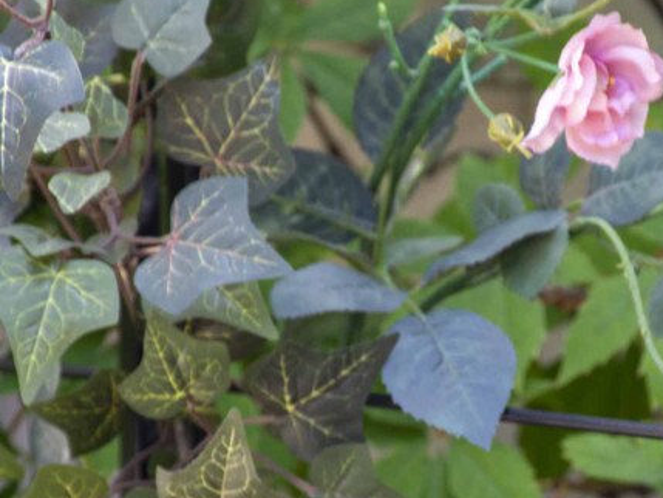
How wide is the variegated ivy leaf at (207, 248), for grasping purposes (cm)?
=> 5.5
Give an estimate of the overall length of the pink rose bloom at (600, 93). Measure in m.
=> 0.064
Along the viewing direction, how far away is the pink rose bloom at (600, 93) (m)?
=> 0.893
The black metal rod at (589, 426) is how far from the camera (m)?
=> 0.897
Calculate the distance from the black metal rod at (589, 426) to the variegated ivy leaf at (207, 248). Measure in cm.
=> 17.3
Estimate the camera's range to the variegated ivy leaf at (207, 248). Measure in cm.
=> 90.4
